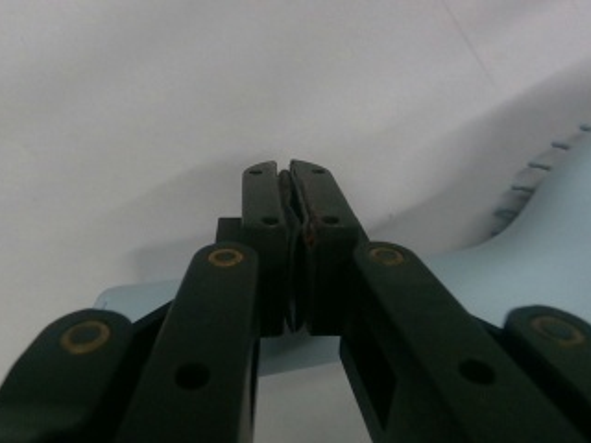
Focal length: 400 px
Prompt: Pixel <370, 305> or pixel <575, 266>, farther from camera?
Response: Pixel <575, 266>

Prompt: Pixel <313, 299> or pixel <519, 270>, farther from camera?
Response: Pixel <519, 270>

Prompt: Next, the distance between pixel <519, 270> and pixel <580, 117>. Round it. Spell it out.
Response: Five centimetres

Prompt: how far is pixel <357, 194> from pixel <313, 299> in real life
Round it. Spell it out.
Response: Five centimetres

